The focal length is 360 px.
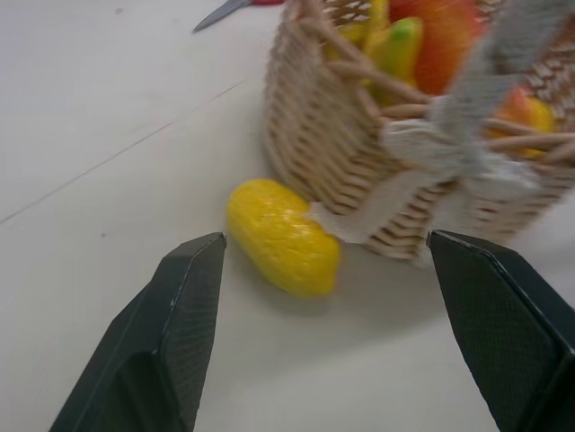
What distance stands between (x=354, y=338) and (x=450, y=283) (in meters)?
0.101

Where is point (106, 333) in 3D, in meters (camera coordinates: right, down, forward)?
(-0.031, 0.020, 0.060)

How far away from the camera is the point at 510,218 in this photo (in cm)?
17.1

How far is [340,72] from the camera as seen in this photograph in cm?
15.8

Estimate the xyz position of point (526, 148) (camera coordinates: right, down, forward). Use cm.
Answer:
(9.3, -2.7, 13.6)

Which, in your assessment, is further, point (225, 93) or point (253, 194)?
point (225, 93)

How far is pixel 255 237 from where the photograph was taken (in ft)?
0.620

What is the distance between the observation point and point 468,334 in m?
0.080

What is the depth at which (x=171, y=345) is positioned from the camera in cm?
6.0

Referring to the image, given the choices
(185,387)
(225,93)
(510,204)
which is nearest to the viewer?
(185,387)

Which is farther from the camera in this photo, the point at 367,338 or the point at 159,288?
the point at 367,338

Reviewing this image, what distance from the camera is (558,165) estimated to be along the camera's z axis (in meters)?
0.137

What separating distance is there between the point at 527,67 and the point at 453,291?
7.7cm

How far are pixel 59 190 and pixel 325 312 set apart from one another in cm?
18.3

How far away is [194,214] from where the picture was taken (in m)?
0.215

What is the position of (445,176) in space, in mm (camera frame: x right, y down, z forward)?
(65, -17, 145)

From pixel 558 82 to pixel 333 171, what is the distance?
0.191 meters

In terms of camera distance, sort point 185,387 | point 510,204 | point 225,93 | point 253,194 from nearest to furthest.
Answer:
1. point 185,387
2. point 510,204
3. point 253,194
4. point 225,93

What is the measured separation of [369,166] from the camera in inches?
6.62

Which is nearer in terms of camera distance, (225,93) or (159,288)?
(159,288)

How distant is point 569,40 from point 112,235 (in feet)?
1.061

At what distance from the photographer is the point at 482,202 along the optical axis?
0.520 ft

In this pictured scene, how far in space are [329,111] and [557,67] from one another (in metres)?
0.192
